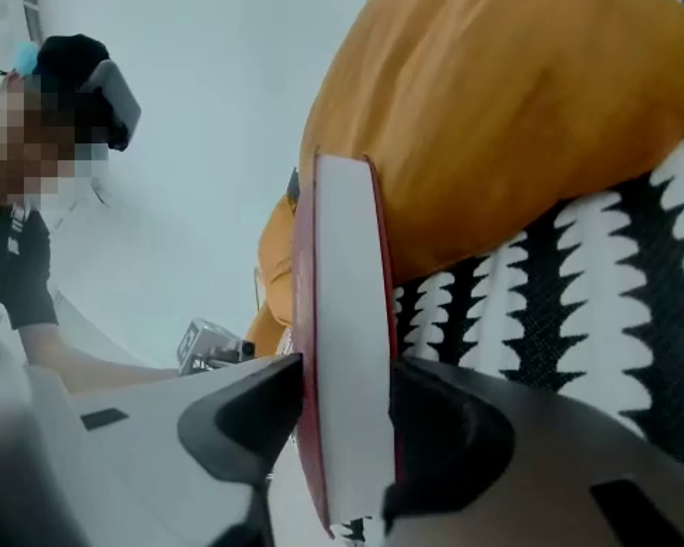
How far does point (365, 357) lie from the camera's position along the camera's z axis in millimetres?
98

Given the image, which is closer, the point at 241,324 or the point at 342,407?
the point at 342,407

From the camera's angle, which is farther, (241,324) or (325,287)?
(241,324)

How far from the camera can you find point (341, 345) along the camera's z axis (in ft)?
0.32

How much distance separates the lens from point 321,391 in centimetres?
9.0

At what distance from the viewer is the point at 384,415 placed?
89mm

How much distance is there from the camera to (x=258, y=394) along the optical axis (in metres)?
0.07

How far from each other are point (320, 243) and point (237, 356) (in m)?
0.23

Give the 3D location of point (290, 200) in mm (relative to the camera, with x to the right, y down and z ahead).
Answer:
(-147, -205, 570)

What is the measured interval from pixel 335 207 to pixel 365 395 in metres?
0.10

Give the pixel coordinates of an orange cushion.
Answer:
[522,100]

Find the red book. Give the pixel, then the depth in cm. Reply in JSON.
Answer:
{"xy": [342, 253], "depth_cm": 10.7}

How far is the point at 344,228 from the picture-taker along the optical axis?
0.361 ft

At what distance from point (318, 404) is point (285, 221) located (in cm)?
54.7

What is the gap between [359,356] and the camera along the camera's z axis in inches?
3.87

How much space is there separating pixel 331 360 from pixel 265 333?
37.19 inches

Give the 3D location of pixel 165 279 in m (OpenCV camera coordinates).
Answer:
(-1.309, 0.072, 1.341)

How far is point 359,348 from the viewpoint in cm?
9.9
